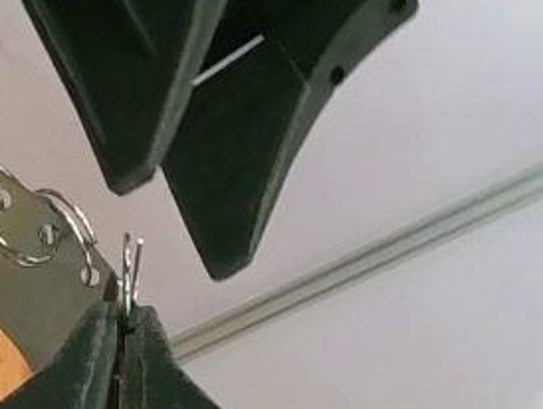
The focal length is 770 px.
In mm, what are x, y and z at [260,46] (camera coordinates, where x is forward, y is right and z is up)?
(256, -4, 51)

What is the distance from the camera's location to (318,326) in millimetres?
1026

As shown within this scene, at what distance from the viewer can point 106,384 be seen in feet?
0.338

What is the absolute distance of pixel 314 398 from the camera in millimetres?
959

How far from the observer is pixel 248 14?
10.13 inches

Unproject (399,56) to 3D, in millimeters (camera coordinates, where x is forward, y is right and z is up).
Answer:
(856, 133, 157)

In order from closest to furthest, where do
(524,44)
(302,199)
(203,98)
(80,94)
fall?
(80,94)
(203,98)
(524,44)
(302,199)

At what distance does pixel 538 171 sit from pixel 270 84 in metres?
0.818

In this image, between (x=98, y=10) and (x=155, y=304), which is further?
(x=155, y=304)

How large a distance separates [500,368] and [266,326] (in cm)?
30.9

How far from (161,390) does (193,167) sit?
0.477 feet

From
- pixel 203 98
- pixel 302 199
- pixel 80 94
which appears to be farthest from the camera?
pixel 302 199

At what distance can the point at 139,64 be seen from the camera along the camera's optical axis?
7.59 inches

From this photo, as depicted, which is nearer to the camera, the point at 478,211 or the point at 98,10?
the point at 98,10

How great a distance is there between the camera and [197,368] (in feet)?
3.488

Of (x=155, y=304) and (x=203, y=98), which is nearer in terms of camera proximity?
(x=203, y=98)

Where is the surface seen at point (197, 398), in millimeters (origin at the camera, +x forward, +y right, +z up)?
(96, -9, -24)

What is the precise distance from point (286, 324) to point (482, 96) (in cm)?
38.0

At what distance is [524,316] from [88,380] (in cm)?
87.7

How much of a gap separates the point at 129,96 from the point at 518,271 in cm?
83.8

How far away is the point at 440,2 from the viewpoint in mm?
818

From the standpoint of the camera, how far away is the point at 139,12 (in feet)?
0.657

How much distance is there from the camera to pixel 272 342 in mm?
1038
